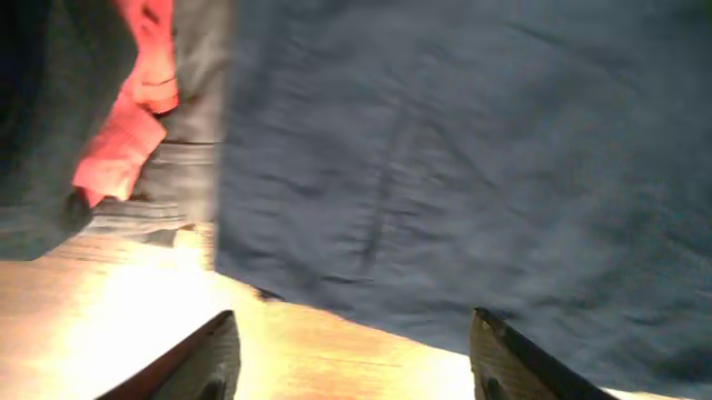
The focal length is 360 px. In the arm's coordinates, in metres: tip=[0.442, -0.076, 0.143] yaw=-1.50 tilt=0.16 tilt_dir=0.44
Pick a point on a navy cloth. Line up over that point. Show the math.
Navy cloth: at (467, 167)
Going straight down, the gripper lands at: (369, 183)
Gap right in the picture ≈ 0.063 m
Gap up in the picture ≈ 0.013 m
Picture right, in the arm's axes = (cos(yaw), sin(yaw)) = (cos(-1.50), sin(-1.50)) = (0.071, -0.997)
Picture up, in the arm's axes = (-sin(yaw), cos(yaw)) = (0.997, 0.071)
Move = gap right * picture right + gap up * picture up = 0.063 * (0.071, -0.997) + 0.013 * (0.997, 0.071) = (0.017, -0.062) m
Target = tip + move = (0.442, -0.076) + (0.017, -0.062) = (0.459, -0.138) m
Length of the move = sqrt(0.017^2 + (-0.062)^2) = 0.064 m
Lined up before moving (within 0.02 m)? 0.064 >= 0.02, so no
